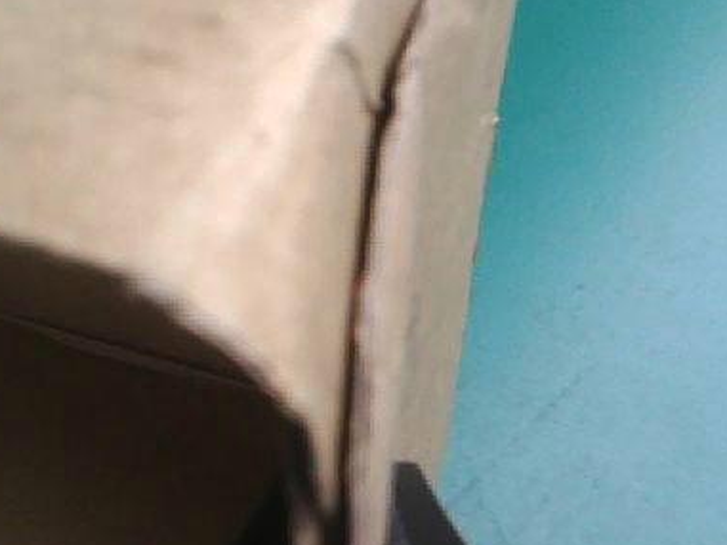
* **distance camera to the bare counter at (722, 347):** 12.8 inches
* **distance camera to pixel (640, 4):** 17.0 inches
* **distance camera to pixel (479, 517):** 11.0 inches
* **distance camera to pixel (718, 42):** 16.5 inches
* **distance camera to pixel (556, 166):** 14.4 inches
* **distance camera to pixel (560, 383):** 12.2 inches
